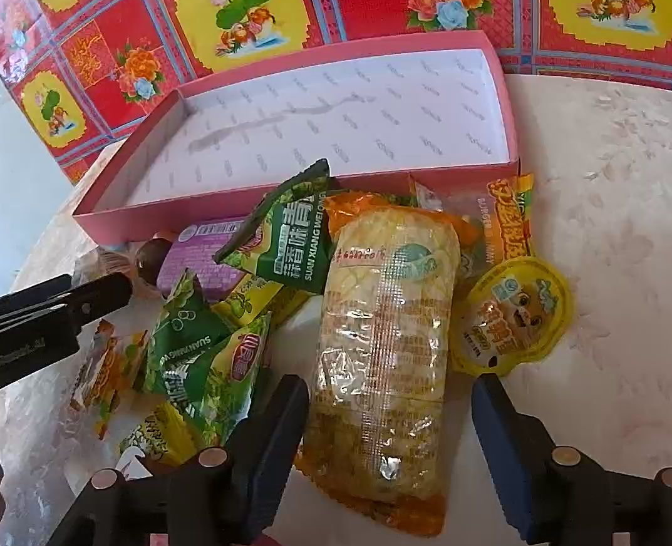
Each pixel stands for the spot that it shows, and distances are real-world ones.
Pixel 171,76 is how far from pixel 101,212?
~179 mm

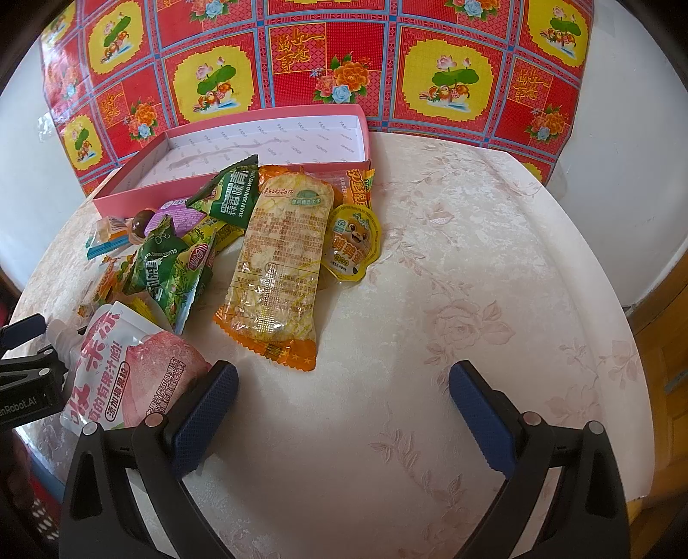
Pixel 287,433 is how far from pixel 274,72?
~351 mm

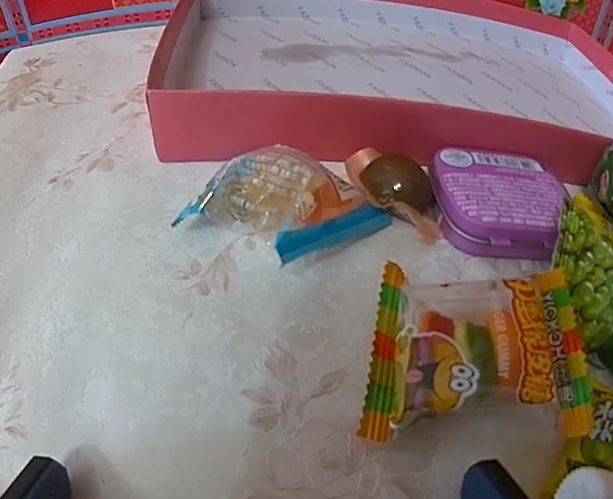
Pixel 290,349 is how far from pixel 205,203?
~56 mm

